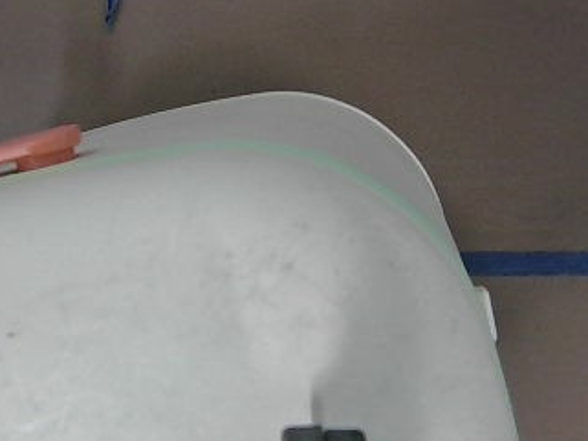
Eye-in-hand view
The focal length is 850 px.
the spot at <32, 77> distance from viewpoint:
0.340 meters
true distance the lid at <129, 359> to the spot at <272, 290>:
0.031 meters
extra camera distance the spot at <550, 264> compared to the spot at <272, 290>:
0.181 meters
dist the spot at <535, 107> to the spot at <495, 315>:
0.086 meters
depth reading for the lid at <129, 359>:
0.163 meters
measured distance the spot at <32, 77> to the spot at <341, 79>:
0.126 meters
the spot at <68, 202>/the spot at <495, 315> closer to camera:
the spot at <68, 202>
